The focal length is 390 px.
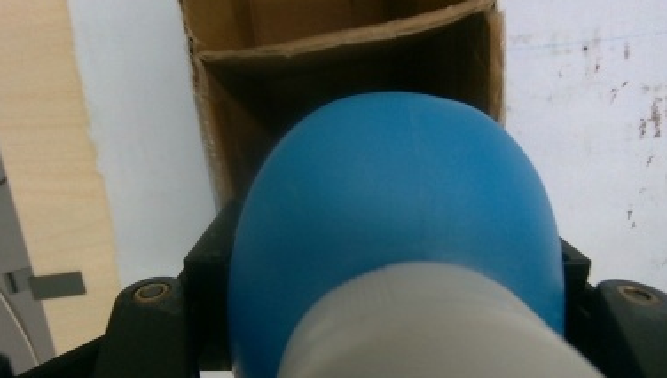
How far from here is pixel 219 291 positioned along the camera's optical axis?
8.9 cm

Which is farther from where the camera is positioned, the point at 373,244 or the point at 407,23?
the point at 407,23

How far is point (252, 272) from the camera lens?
81 mm

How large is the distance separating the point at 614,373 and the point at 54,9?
38.6cm

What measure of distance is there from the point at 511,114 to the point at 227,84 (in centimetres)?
23.3

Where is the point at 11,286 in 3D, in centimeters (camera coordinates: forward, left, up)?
(36.2, 30.9, -9.4)

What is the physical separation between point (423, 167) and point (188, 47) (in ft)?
0.299

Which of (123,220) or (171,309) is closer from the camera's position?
(171,309)

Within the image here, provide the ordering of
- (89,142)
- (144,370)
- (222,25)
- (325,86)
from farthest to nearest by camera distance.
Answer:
(89,142) > (325,86) > (222,25) > (144,370)

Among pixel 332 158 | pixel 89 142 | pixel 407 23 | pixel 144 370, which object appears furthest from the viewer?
pixel 89 142

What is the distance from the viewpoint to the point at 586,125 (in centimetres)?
30.6

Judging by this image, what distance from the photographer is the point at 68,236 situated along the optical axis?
32.8 cm

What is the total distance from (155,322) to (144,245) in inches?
11.14

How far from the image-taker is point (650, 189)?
0.322 meters

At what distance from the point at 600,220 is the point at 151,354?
368 mm

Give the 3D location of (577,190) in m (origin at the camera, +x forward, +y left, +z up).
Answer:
(0.318, -0.202, -0.002)

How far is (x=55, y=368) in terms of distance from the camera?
72 mm

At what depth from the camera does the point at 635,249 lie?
13.19 inches

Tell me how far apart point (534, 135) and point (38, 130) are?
0.402 metres

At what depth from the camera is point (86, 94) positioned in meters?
0.300

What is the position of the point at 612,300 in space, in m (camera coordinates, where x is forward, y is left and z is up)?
(0.076, -0.056, -0.022)

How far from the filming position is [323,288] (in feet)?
0.242
